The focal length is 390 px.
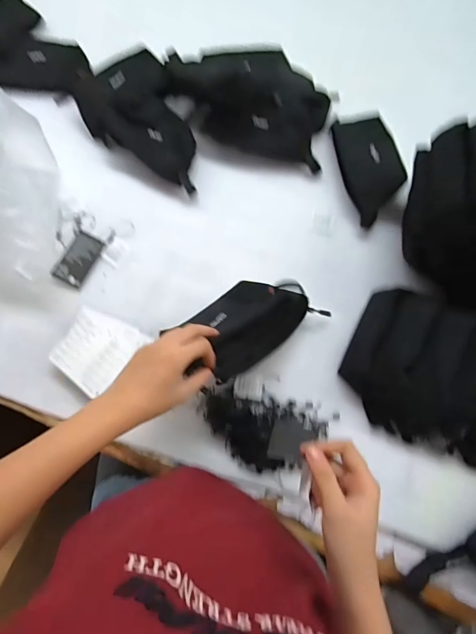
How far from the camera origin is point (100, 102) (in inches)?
26.33

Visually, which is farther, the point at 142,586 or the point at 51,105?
the point at 51,105

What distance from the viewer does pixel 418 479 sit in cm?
55.0

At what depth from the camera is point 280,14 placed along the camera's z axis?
1.30m

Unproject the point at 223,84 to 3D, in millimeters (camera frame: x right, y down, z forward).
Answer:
(-23, -378, 633)

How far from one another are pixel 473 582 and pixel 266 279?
50.3 centimetres

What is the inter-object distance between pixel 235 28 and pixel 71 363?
4.301 ft

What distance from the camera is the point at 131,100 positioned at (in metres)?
0.67

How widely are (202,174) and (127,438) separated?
44.5 cm

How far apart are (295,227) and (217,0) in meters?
1.12

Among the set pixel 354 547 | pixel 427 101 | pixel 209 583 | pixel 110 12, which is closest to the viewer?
pixel 209 583

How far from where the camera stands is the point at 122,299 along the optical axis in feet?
2.05

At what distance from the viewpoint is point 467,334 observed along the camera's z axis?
524mm

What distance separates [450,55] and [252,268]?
571mm

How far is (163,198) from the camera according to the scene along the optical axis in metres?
0.65

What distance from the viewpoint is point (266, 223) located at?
658mm

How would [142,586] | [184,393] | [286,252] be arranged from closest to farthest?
[142,586], [184,393], [286,252]

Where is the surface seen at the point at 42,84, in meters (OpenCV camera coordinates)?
(-0.354, -0.421, 0.706)

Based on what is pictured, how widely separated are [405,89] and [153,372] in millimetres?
749

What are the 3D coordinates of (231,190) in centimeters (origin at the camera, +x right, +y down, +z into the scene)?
(-1.1, -21.5, 66.5)

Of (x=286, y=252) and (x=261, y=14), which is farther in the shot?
(x=261, y=14)

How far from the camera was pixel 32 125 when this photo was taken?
21.52 inches

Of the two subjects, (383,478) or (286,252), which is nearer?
(383,478)
